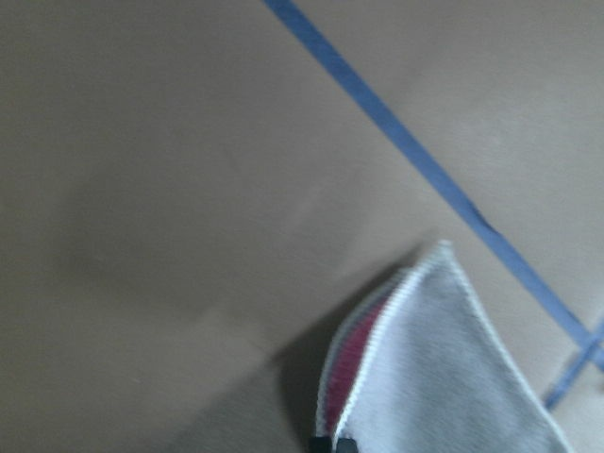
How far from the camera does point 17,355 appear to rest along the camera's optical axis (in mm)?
168

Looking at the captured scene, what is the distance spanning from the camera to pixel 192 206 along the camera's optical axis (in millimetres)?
185

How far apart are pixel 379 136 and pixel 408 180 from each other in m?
0.026

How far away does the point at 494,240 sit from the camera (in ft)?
0.744

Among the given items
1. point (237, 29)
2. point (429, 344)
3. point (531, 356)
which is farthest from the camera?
point (531, 356)

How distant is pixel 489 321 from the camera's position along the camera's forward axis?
22.7cm

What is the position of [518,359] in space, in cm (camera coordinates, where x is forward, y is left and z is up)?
(23.2, -11.5, -6.9)

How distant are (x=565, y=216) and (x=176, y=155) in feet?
0.673

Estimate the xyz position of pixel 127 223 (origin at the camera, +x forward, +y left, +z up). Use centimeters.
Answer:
(17.8, 7.1, 0.2)

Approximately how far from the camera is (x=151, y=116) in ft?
0.590

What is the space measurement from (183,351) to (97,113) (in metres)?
0.103

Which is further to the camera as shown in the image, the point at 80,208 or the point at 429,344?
the point at 429,344

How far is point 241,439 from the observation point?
0.632ft

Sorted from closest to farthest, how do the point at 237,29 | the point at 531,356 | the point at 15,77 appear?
the point at 15,77
the point at 237,29
the point at 531,356

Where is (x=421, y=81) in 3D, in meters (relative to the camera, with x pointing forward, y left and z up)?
(0.213, -0.058, 0.072)

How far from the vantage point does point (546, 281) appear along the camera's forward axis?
237mm

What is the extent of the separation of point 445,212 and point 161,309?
5.55 inches

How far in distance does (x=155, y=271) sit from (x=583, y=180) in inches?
9.00

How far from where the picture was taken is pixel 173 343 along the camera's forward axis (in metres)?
0.184

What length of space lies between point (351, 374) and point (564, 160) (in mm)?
167

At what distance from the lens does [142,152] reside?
0.588 feet

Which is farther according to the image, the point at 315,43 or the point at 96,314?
the point at 315,43
